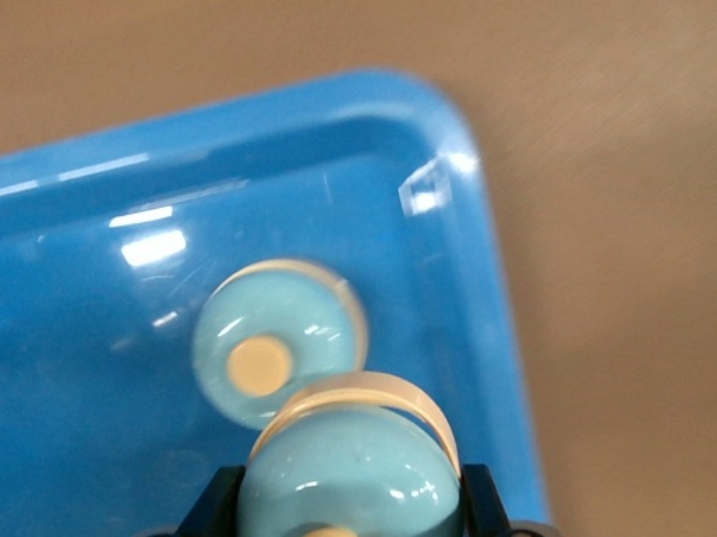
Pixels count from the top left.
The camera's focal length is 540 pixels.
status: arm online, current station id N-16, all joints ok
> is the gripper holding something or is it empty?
holding something
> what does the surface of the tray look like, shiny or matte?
it's smooth and shiny, with bright white reflections on it.
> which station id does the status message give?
the station id is N-16.
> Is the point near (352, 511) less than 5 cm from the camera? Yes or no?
No
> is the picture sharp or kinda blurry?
a bit blurry
